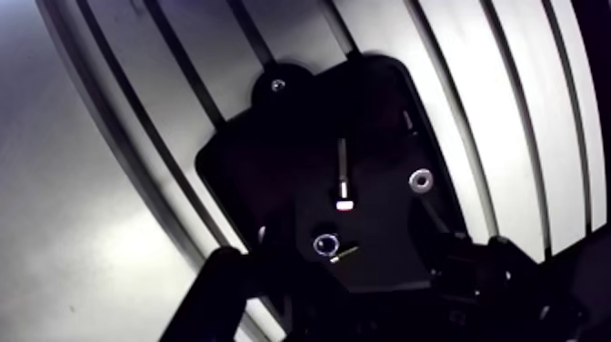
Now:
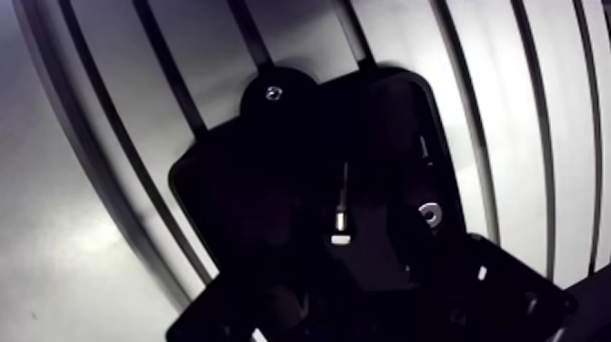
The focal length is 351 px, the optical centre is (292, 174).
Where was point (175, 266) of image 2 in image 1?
[203, 245]
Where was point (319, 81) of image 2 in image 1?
[315, 72]
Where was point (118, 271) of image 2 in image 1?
[152, 254]
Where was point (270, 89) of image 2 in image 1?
[274, 82]
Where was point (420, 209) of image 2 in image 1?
[413, 176]
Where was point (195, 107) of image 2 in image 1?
[213, 102]
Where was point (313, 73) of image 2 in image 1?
[309, 66]
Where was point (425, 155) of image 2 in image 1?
[409, 127]
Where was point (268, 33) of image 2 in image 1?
[269, 36]
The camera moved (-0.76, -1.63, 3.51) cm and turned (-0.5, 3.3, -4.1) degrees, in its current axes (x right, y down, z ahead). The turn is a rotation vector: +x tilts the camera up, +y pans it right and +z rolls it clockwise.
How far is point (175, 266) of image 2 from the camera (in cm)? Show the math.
In image 1: (203, 245)
Lens distortion: too large to triangulate
Depth by eye ≈ 23.6 cm
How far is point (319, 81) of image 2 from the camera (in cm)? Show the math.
In image 1: (315, 72)
Lens distortion: small
Without the rotation = (315, 72) rotated by (0.5, -3.3, 4.1) degrees = (302, 70)
Disparity in x = 302 - 319 = -17 px
Pixels from centre = 302 - 292 = 10 px
Depth = (focal length · move right - pixels from centre · move ahead) / disparity = (351 · (-0.76) - 10 · 3.51) / (-17) = (-266.76 - 35.1) / (-17) = -301.86 / (-17) = 17.8 cm
